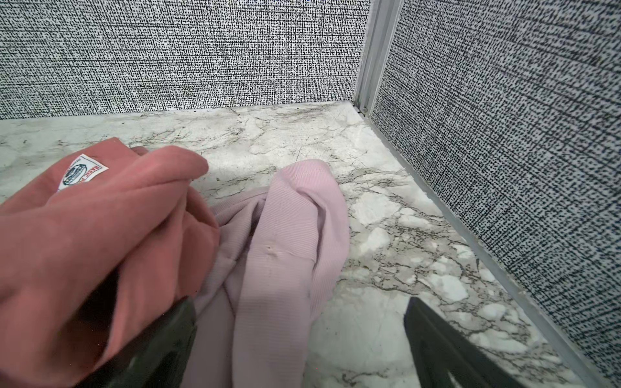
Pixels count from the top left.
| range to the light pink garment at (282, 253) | 6 inches. |
